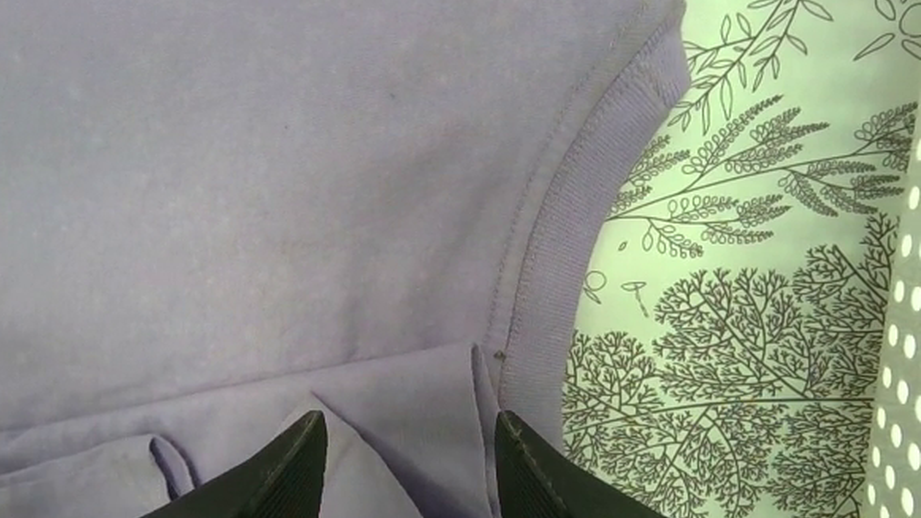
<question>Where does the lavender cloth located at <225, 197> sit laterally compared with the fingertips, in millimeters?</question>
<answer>That's 57mm to the left.</answer>
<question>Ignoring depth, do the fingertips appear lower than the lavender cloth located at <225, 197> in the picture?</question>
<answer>Yes.</answer>
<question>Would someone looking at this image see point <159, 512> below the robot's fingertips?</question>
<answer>Yes.</answer>
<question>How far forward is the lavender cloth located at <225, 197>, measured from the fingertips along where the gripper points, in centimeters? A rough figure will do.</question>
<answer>Approximately 8cm.</answer>
